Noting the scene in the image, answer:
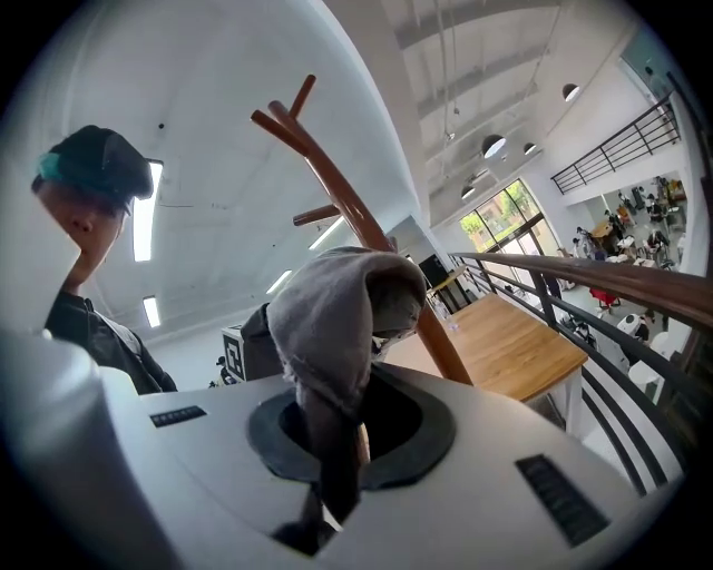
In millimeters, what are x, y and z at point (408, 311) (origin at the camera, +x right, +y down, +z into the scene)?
(34, 19, 106)

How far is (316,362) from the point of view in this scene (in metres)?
0.070

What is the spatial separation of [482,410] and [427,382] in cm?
2.9

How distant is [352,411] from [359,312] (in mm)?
47

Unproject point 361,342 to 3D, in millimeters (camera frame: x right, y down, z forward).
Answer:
(2, 29, 77)

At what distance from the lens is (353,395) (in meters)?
0.069

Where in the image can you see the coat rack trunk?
(358, 212)

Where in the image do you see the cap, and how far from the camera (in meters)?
(333, 324), 0.077 meters

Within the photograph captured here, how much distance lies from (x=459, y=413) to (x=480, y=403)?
0.040 ft

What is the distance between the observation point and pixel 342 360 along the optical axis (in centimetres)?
7.3

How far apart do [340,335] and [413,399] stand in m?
0.044

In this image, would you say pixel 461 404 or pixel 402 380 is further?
pixel 402 380

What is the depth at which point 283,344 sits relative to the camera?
0.076 m

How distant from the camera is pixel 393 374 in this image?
0.081m

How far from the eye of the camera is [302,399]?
6.3cm

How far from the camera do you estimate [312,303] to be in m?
0.084

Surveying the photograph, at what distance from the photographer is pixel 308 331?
0.076 meters
